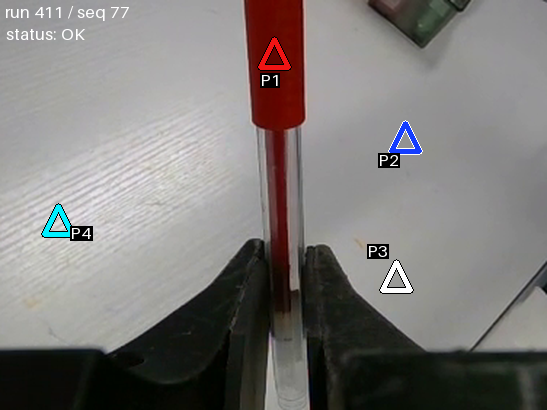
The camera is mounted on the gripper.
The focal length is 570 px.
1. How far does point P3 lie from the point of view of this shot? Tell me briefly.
Around 0.445 m.
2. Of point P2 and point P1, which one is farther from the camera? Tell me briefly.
point P2
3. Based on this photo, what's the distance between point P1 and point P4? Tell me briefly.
About 0.301 m, straight-line.
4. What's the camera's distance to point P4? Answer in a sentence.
The depth is 0.369 m.
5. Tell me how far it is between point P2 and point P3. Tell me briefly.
Just about 0.134 m.
